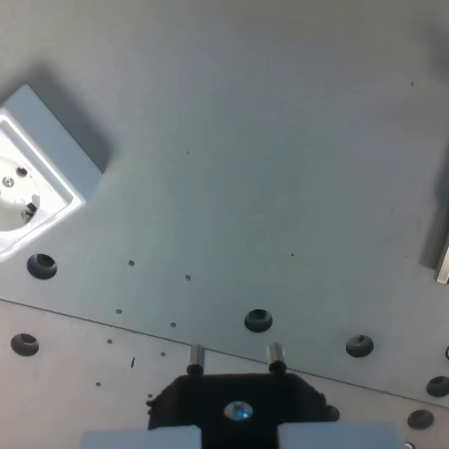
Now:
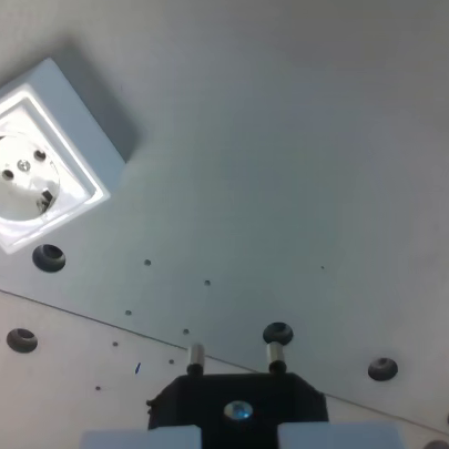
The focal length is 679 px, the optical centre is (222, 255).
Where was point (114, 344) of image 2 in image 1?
[109, 341]
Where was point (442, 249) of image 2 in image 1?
[401, 229]
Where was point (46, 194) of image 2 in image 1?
[30, 206]
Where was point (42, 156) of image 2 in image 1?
[23, 172]
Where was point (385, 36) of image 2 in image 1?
[323, 39]
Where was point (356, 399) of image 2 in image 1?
[338, 377]
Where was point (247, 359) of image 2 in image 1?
[233, 346]
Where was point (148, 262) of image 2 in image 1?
[131, 262]
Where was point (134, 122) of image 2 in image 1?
[106, 135]
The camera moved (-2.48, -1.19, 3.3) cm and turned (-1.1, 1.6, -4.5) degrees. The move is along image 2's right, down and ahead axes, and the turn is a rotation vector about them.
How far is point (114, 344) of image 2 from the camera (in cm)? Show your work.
In image 1: (109, 341)
Lens distortion: small
Without the rotation = (109, 341) rotated by (1.1, -1.6, 4.5) degrees = (84, 318)
Disparity in x = 84 − 114 = -30 px
Pixels from centre = 84 − 222 = -138 px
Depth = (focal length × move right − pixels from centre × move ahead) / disparity = (679 × (-2.48) − (-138) × 3.3) / (-30) = (-1683.92 − (-455.4)) / (-30) = -1228.52 / (-30) = 41.0 cm
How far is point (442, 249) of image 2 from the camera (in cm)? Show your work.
In image 1: (401, 229)
Lens distortion: small
Without the rotation = (401, 229) rotated by (1.1, -1.6, 4.5) degrees = (383, 229)
Disparity in x = 383 − 442 = -59 px
Pixels from centre = 383 − 222 = 161 px
Depth = (focal length × move right − pixels from centre × move ahead) / disparity = (679 × (-2.48) − 161 × 3.3) / (-59) = (-1683.92 − 531.3) / (-59) = -2215.22 / (-59) = 37.5 cm
